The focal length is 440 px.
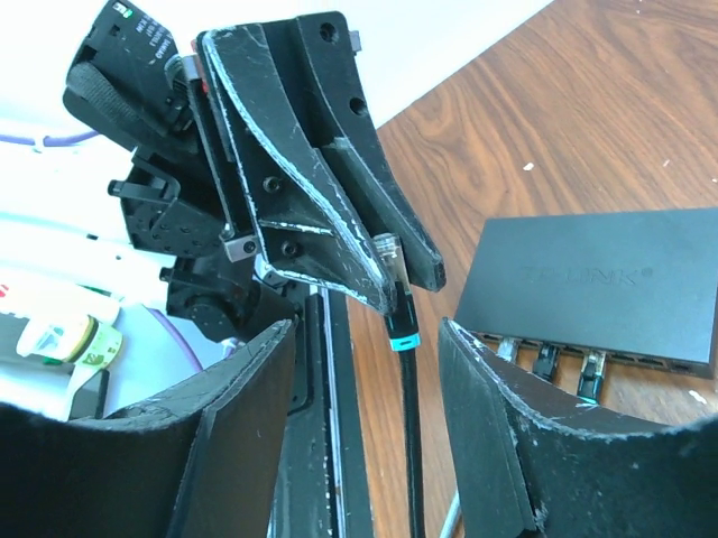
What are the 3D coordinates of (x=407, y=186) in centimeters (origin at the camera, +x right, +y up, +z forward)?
(4.5, 10.0, 49.6)

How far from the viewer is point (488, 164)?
0.434 meters

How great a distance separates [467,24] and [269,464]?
22.67 inches

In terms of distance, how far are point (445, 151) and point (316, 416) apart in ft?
1.008

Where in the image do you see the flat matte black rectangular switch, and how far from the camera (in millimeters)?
(606,275), 281 millimeters

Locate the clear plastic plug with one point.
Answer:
(389, 253)

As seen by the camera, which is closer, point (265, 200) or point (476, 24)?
point (265, 200)

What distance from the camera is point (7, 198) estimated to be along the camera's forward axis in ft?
0.972

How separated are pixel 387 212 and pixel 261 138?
0.173ft

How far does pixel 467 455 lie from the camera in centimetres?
10.0

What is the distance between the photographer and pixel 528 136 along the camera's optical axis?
1.375 feet

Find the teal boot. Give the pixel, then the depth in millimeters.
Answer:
(403, 337), 161 millimeters

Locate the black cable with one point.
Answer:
[414,450]

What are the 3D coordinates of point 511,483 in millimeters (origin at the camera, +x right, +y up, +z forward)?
(23, -34, 71)

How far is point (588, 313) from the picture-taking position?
0.905 feet

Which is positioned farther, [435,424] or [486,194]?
[486,194]

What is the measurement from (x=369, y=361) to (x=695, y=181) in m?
0.284

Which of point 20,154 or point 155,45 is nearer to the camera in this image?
point 155,45

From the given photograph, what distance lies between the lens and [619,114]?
36.7 cm

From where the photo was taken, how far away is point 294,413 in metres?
0.420

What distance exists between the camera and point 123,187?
28.1 cm
